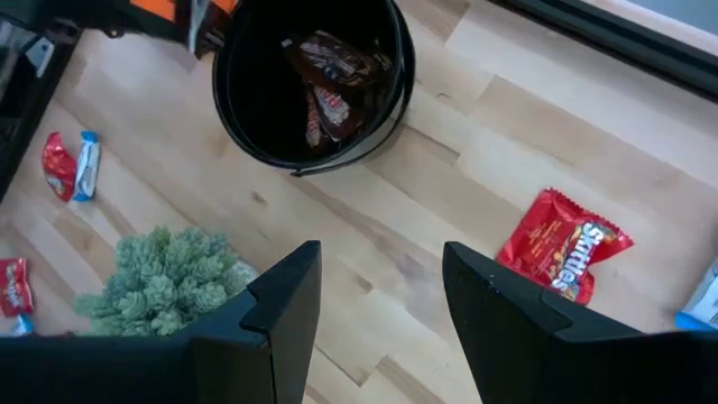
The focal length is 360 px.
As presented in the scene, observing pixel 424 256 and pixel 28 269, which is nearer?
pixel 424 256

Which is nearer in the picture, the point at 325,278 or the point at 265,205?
the point at 325,278

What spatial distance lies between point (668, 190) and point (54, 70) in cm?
70.8

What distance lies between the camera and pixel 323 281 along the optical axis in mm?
360

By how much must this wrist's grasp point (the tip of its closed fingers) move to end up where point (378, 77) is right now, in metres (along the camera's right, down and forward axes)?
(0.006, -0.114, 0.177)

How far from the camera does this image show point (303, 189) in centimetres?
37.3

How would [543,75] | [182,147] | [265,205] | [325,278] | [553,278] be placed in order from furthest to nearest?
[182,147] → [265,205] → [325,278] → [543,75] → [553,278]

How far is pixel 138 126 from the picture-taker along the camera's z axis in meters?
0.45

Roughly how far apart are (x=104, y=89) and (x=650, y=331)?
636 mm

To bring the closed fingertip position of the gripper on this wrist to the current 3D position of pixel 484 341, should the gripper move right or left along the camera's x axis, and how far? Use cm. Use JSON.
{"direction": "right", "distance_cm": 1.7}

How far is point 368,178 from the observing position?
350 millimetres

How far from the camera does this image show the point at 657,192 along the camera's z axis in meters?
0.27

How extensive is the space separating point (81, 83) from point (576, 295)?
24.66 inches

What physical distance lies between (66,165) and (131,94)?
12.9cm

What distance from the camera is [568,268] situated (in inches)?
10.90

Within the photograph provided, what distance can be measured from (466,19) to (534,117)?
108 millimetres

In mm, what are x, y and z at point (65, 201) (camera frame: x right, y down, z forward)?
(-393, 3, 487)

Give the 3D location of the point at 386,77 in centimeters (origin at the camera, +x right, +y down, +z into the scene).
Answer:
(2.3, -9.6, 28.8)

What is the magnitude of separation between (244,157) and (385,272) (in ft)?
0.64

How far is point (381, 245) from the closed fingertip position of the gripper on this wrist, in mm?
235

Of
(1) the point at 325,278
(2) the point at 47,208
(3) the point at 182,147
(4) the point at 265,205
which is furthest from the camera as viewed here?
(2) the point at 47,208

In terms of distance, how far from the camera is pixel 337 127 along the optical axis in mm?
311

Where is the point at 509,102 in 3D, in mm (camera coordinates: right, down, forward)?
(131, -83, 311)

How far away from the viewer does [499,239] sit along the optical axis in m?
0.31

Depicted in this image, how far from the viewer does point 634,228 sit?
0.910ft

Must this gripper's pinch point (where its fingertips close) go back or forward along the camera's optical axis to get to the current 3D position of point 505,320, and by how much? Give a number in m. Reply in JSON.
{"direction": "back", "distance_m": 0.038}
